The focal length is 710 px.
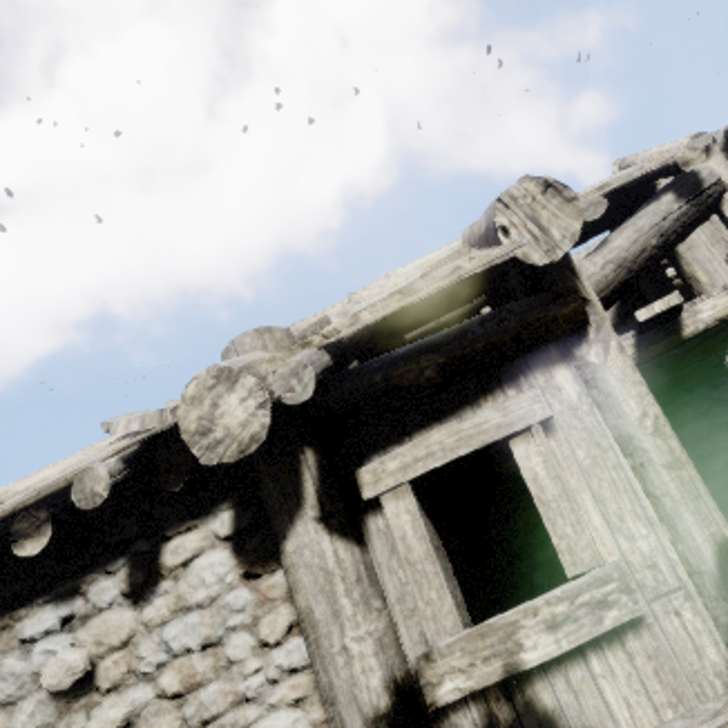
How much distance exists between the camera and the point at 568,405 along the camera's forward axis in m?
4.58

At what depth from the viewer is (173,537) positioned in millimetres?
5122

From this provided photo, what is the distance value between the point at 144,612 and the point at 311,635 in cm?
122

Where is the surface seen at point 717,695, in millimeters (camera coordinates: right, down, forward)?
(1993, 1860, 3779)

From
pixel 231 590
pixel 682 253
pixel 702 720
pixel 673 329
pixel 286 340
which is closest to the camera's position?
pixel 702 720

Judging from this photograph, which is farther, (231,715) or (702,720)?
(231,715)

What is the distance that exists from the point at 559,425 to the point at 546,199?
4.79 feet

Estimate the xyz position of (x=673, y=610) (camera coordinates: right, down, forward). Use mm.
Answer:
(1824, 1446, 3982)

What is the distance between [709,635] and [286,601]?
2560 millimetres

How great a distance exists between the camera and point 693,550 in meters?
3.98

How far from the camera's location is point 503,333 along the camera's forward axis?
188 inches

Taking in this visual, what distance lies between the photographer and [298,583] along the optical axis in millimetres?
4584

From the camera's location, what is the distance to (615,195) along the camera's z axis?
379 inches

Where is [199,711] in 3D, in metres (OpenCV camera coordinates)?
(-0.94, 2.09, 4.66)

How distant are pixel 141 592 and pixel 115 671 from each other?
0.48m

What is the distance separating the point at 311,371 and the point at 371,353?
20.0ft

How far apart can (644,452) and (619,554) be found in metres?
0.64

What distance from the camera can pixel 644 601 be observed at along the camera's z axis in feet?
13.3

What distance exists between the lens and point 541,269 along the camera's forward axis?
16.0ft

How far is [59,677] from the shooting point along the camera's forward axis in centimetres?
492

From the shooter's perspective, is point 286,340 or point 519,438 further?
point 286,340

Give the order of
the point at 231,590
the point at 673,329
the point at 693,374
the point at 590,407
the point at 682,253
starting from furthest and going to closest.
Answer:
the point at 682,253 → the point at 693,374 → the point at 673,329 → the point at 231,590 → the point at 590,407

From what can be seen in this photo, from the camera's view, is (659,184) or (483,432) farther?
(659,184)
